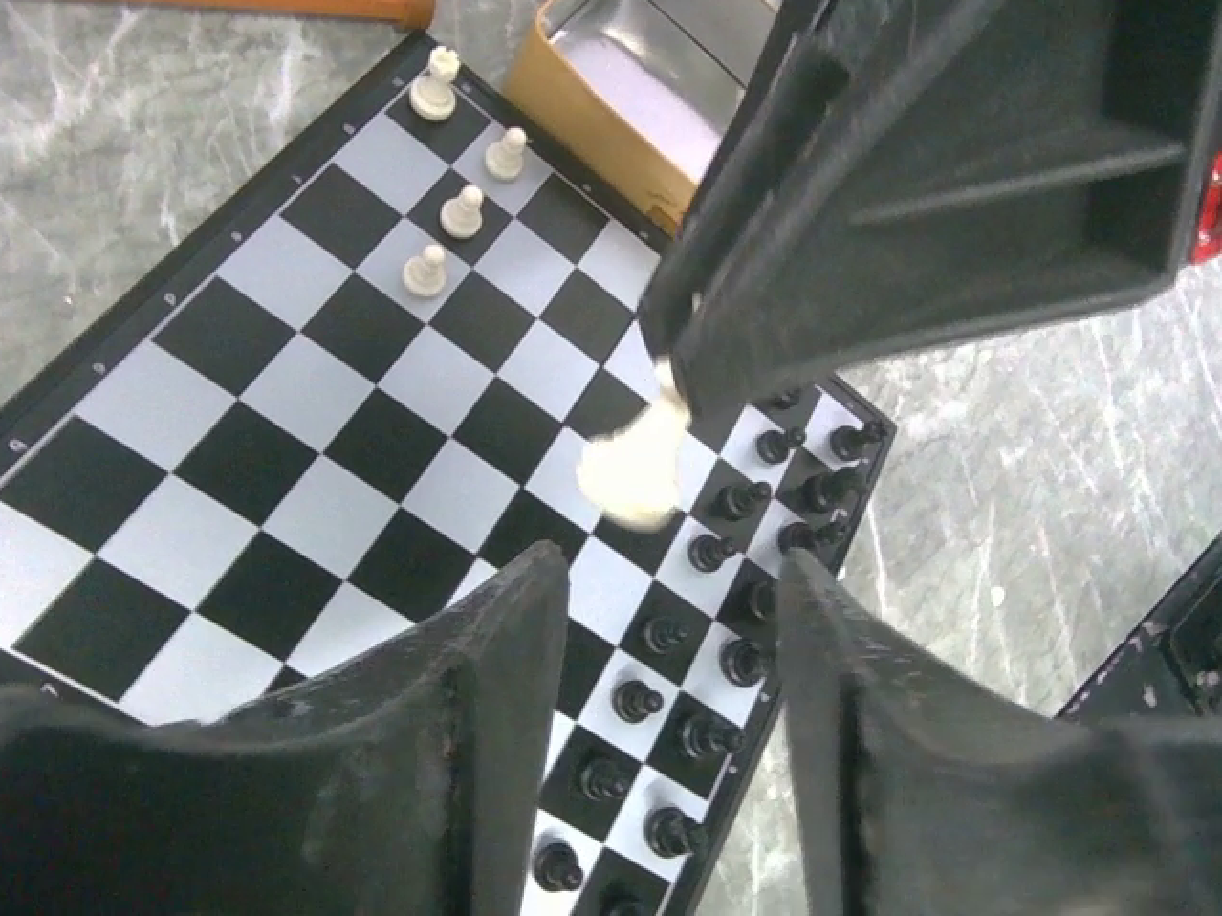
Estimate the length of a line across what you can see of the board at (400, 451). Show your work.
True size ≈ 25.4 cm
Opposite edges: (98, 322), (754, 602)
Size in pixels = √((754 - 98)² + (602 - 322)²) = 713 px
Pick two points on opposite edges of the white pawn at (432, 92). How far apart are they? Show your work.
True size ≈ 2.7 cm
Opposite edges: (429, 119), (439, 48)
Size in pixels = √((439 - 429)² + (119 - 48)²) = 72 px
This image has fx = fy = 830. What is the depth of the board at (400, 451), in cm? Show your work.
Distance = focal length × true size / size in pixels = 830 × 25.4 / 713 = 29.6 cm
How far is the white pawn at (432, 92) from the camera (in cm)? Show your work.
Distance = focal length × true size / size in pixels = 830 × 2.7 / 72 = 31.1 cm
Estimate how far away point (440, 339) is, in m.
0.313
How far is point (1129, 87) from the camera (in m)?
0.118
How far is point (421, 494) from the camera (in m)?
0.296
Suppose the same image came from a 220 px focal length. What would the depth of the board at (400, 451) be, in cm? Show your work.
Distance = focal length × true size / size in pixels = 220 × 25.4 / 713 = 7.8 cm
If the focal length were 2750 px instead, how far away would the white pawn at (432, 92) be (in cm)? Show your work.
Distance = focal length × true size / size in pixels = 2750 × 2.7 / 72 = 103.1 cm
